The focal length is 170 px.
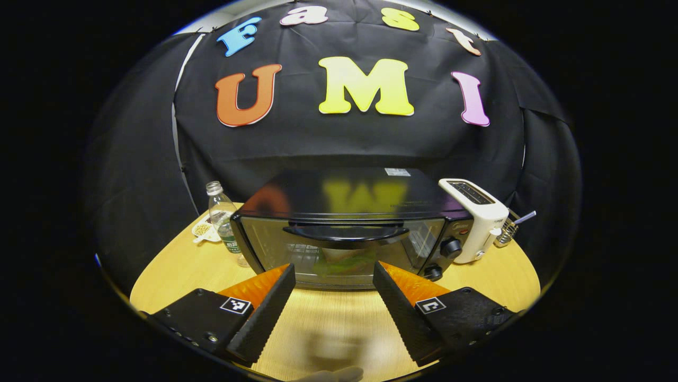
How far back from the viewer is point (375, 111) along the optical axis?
1.688ft

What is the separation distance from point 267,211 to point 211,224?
1.207 feet

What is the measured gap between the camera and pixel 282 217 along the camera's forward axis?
181 mm

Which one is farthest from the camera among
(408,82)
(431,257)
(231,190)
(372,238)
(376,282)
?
(231,190)

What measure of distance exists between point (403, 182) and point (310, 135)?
40.4 cm

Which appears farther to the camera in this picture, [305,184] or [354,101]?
[354,101]

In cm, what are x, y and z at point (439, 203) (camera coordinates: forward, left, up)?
(19.9, -13.8, -1.4)

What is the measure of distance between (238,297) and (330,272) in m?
0.178

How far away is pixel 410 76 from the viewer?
1.465ft

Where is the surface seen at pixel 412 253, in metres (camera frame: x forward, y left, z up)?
(0.202, -0.104, -0.093)

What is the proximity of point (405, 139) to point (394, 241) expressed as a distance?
494 millimetres

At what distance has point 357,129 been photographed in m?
0.537

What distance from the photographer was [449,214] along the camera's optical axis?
6.83 inches

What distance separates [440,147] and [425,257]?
0.514 m

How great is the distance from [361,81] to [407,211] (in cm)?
55.9

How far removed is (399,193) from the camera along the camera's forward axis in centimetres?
22.9

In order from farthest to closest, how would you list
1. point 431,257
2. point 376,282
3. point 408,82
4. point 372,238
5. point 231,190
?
point 231,190 > point 408,82 > point 431,257 > point 372,238 > point 376,282

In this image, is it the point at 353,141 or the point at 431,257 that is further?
the point at 353,141

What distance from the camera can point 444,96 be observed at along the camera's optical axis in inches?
18.03

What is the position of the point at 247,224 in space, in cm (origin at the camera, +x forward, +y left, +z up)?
(18.6, 11.2, -4.3)

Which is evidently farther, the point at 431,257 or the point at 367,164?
the point at 367,164

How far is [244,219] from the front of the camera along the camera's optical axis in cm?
18.2

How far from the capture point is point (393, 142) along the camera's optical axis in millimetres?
542
